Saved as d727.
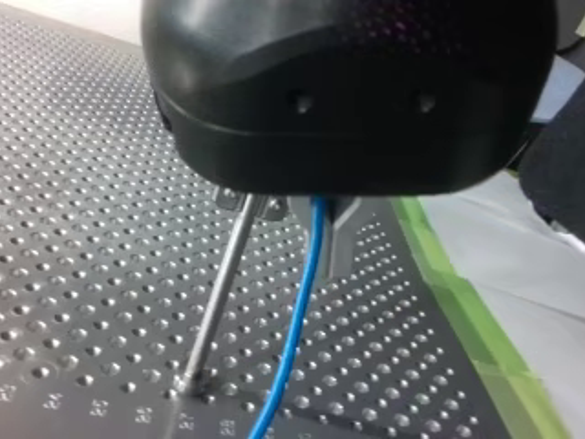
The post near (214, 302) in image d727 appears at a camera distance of 255 millimetres.
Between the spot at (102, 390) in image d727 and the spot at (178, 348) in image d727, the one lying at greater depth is the spot at (178, 348) in image d727.
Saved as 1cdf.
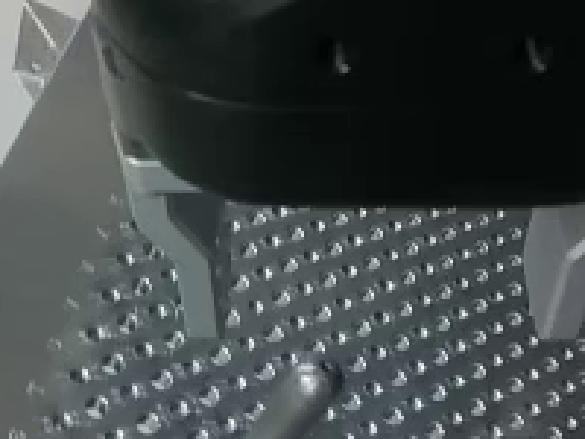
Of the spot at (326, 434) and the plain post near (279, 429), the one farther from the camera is the spot at (326, 434).
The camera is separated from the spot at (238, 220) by 418 millimetres.
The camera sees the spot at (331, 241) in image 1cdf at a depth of 432 millimetres.
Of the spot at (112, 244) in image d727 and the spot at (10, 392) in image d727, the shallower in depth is the spot at (10, 392) in image d727.
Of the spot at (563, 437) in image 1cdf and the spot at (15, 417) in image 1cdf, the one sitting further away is the spot at (563, 437) in image 1cdf.
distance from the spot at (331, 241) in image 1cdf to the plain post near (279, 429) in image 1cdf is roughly 237 millimetres
